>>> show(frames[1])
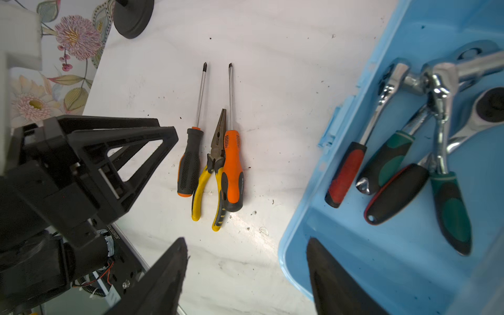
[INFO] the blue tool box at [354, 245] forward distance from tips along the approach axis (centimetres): 6
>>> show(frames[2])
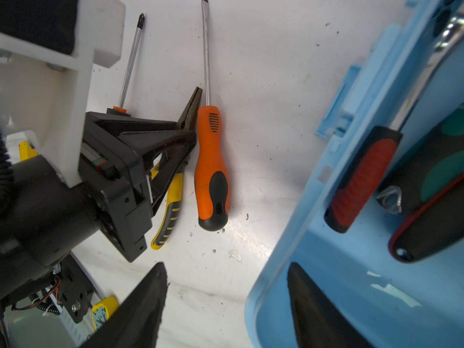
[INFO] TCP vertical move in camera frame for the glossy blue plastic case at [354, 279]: down
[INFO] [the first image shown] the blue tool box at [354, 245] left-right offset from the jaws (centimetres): right: 12
